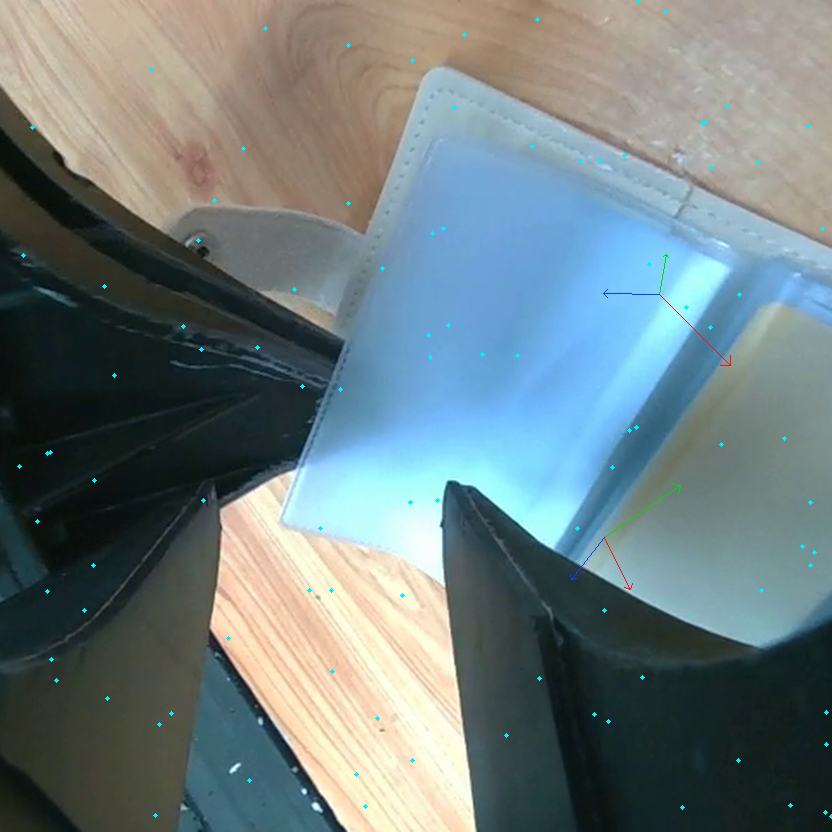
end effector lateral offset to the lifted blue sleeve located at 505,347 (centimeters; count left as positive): -4.0
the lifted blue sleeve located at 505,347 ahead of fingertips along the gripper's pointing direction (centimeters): 2.1
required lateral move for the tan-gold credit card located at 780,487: right
